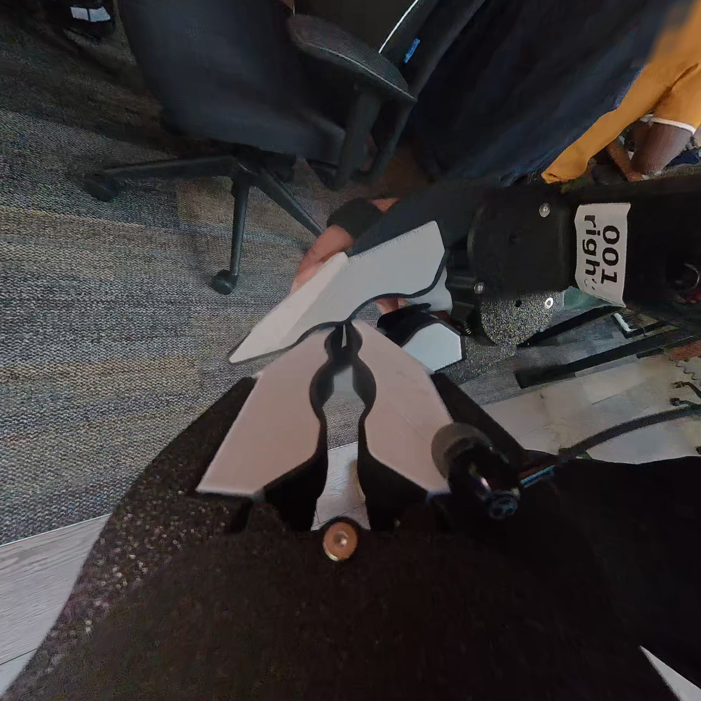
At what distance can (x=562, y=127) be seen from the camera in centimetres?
74.5

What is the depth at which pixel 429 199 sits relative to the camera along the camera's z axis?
0.392 feet

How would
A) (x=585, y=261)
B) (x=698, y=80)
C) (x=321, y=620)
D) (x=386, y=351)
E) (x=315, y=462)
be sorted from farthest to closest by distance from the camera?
(x=698, y=80)
(x=585, y=261)
(x=386, y=351)
(x=315, y=462)
(x=321, y=620)

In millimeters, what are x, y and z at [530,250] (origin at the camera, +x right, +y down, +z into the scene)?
(82, -45, 137)

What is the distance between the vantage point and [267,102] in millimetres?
570

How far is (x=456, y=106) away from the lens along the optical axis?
3.151 feet

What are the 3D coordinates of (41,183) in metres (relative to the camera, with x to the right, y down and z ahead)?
(-0.781, -0.421, 0.755)

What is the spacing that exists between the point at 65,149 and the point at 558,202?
120.8cm

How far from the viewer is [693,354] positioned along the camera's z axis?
2.47 meters

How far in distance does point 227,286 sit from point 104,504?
565 millimetres

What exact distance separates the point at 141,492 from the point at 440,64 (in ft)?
4.40

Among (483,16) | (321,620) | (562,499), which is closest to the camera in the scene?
(321,620)

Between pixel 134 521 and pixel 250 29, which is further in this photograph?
pixel 250 29

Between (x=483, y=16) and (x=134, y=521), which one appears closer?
(x=134, y=521)

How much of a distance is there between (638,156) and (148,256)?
1460 millimetres

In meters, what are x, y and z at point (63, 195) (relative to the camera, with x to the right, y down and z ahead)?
(-0.740, -0.401, 0.771)

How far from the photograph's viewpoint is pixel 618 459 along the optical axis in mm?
1704

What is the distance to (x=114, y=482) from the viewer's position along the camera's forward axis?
0.60m

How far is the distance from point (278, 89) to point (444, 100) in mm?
645

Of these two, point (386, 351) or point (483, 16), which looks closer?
point (386, 351)

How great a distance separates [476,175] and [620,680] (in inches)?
41.33

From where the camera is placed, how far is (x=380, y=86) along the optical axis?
0.48 m

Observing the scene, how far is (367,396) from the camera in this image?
10.5 cm
